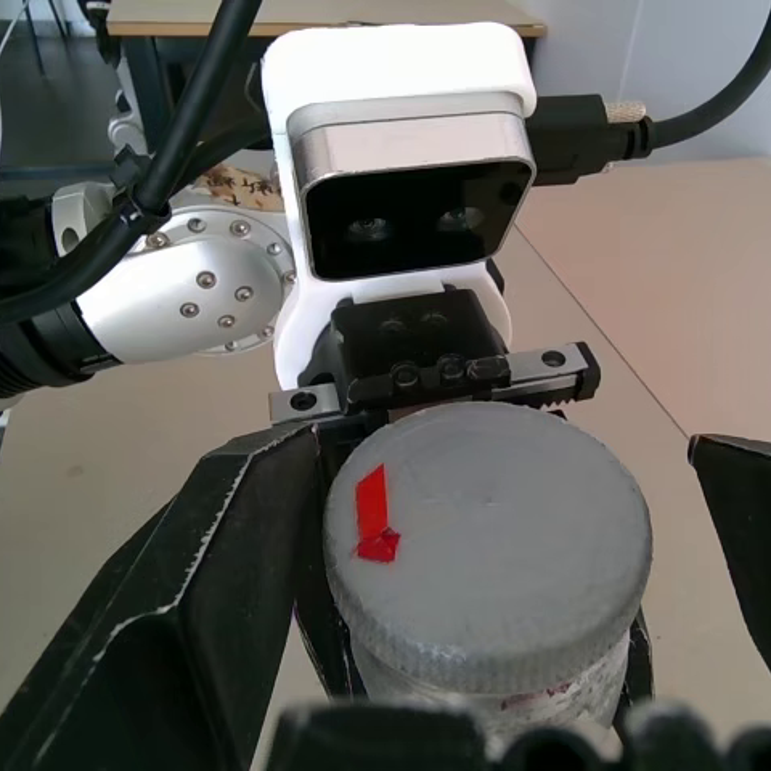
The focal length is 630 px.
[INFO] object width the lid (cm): 4.4
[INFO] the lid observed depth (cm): 8.5
